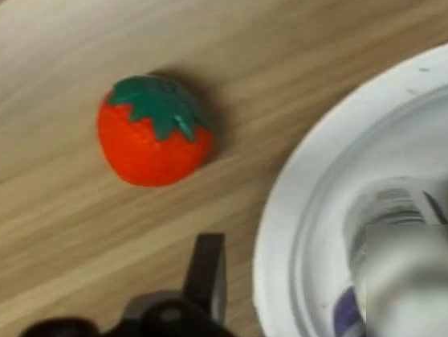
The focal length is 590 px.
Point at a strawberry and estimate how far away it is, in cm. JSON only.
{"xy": [155, 135], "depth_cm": 22.0}
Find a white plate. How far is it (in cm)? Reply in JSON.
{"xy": [405, 129], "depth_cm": 25.7}
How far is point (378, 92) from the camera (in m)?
0.232
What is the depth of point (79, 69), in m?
0.253
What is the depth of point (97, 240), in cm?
28.4
